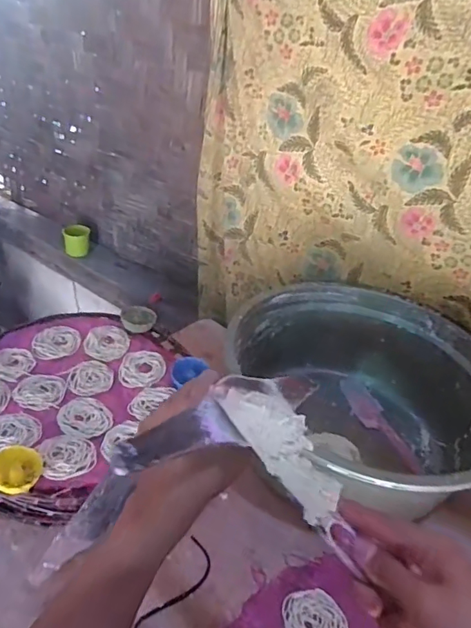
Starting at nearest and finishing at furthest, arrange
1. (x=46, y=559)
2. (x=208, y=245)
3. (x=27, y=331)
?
1. (x=46, y=559)
2. (x=27, y=331)
3. (x=208, y=245)

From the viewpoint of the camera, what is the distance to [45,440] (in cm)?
62.3

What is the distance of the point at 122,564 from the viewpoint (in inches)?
14.41

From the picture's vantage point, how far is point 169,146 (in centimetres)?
114.8

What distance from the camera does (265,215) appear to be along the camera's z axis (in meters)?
0.924

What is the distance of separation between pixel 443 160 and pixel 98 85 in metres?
0.873

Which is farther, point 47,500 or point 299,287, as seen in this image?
point 299,287

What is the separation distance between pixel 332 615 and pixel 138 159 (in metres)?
1.066

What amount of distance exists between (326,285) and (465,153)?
29.1 centimetres

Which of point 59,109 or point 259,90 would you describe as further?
point 59,109

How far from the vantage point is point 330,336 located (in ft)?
3.031

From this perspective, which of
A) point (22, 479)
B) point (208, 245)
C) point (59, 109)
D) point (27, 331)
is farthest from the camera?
point (59, 109)

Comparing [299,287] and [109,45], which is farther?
[109,45]

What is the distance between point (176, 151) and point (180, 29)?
23.7 centimetres

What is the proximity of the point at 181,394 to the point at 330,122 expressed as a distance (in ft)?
1.858

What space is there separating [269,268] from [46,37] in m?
0.862

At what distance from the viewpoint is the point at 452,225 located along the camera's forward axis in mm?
771

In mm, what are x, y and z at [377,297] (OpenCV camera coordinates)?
(248, -26, 902)

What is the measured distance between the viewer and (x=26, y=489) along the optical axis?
544mm

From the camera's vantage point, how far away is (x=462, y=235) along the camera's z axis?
0.769 meters

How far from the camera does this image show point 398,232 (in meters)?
0.824

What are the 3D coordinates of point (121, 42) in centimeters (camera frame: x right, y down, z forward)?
(-26.2, -60.8, 111.7)

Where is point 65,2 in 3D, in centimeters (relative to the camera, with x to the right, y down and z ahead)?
(-40.6, -73.4, 116.1)
